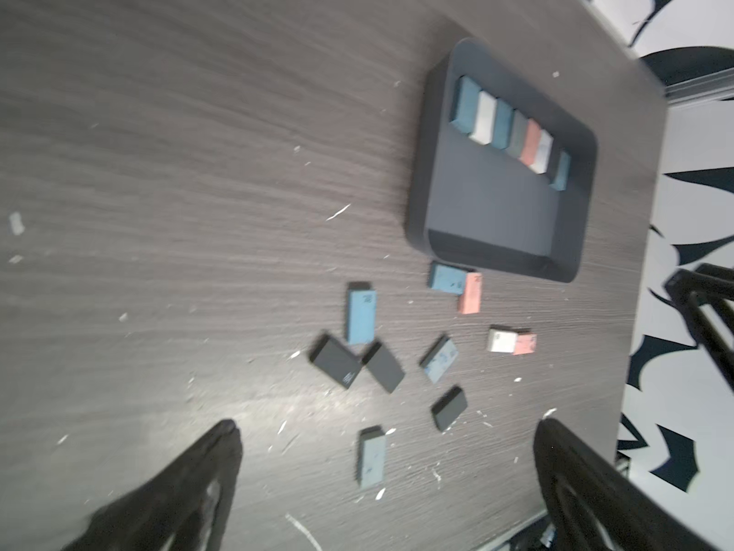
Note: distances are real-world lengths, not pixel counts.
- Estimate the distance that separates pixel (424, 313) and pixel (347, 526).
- Approximately 8.2 inches.
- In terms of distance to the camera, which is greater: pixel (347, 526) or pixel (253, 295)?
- My answer is pixel (347, 526).
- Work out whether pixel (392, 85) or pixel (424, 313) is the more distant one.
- Pixel (424, 313) lies farther out.
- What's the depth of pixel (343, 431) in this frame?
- Roughly 11.5 inches.
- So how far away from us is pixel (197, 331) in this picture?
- Depth: 8.8 inches.
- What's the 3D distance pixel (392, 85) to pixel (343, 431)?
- ~11.9 inches
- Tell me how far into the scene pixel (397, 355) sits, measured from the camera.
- Pixel (397, 355) sits about 12.3 inches away.
